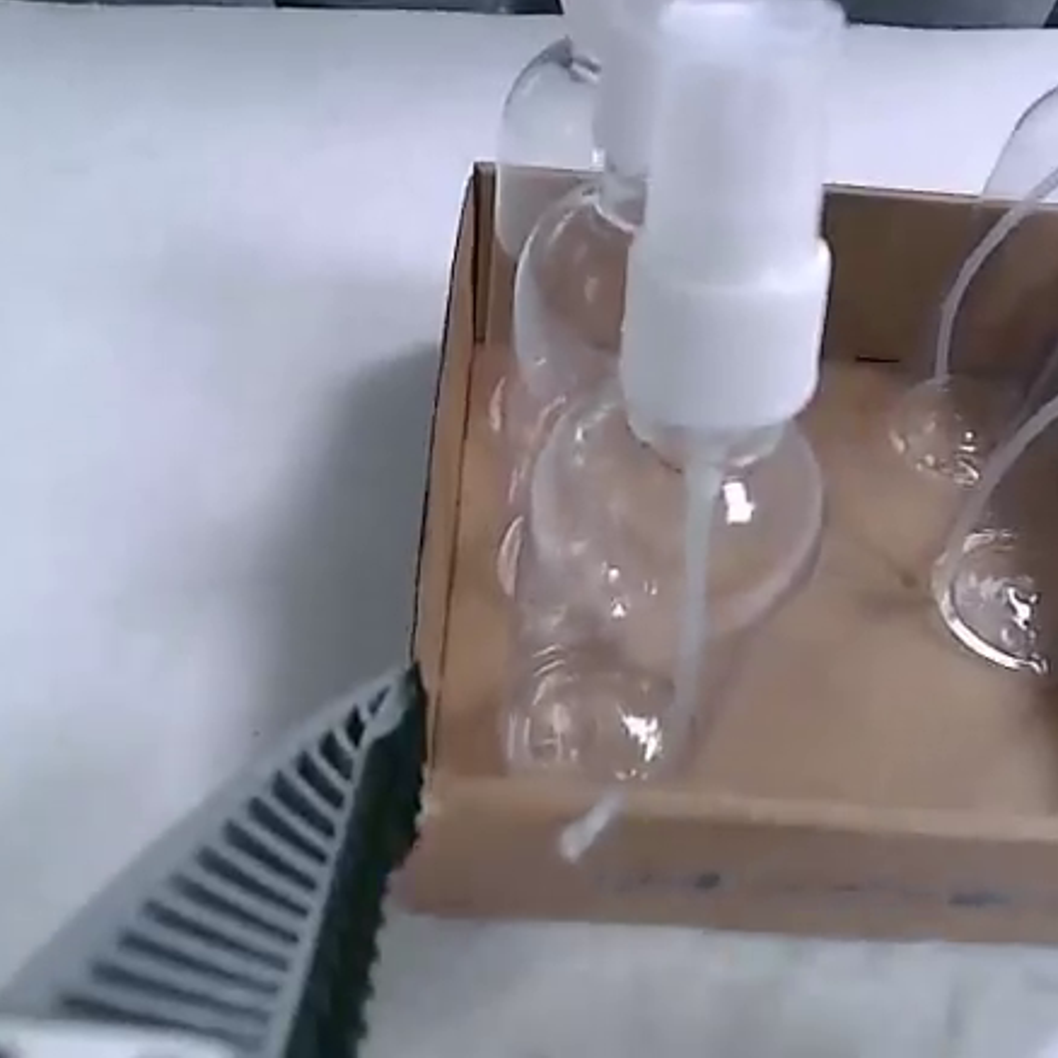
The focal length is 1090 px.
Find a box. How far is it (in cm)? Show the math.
Position in the image: (885, 786)
Endpoints: (835, 933), (874, 192)
Apparent size = √((874 - 835)² + (933 - 192)²) = 742 px
Physical size ≈ 16.3 cm
Depth = focal length · physical size / apparent size = 1090 · 16.3 / 742 = 23.9 cm
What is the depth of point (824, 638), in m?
0.242
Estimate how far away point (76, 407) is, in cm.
27.2
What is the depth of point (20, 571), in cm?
24.3
